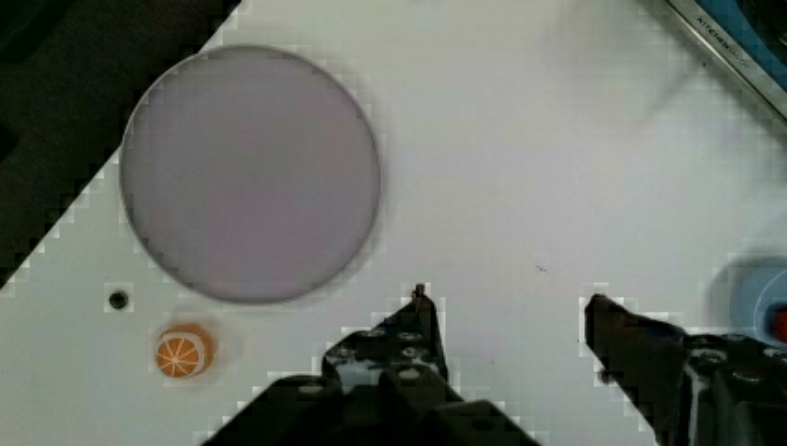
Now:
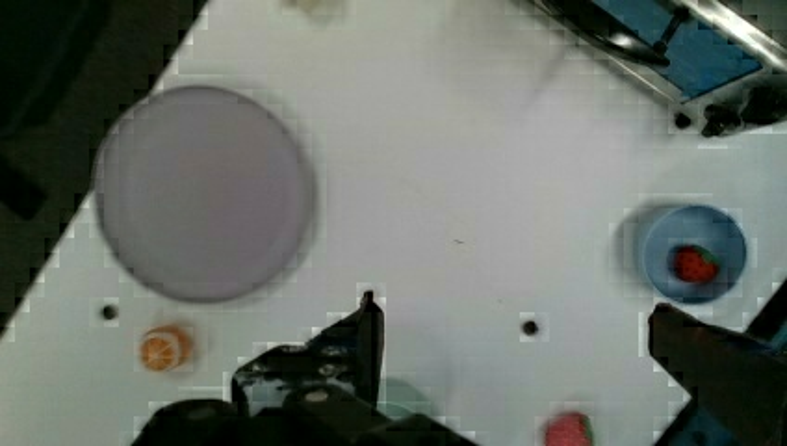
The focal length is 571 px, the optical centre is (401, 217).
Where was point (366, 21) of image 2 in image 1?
out of view
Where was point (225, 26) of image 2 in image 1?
out of view
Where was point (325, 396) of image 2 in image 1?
on the gripper
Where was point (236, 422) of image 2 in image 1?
on the gripper
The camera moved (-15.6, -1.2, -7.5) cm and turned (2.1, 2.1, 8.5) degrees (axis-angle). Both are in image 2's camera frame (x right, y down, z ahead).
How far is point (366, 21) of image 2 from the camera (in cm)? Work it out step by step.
Same point in image 1: out of view, so can't triangulate
Depth ≈ 53.1 cm
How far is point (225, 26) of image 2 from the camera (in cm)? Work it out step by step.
Same point in image 1: out of view, so can't triangulate
Depth ≈ 52.6 cm
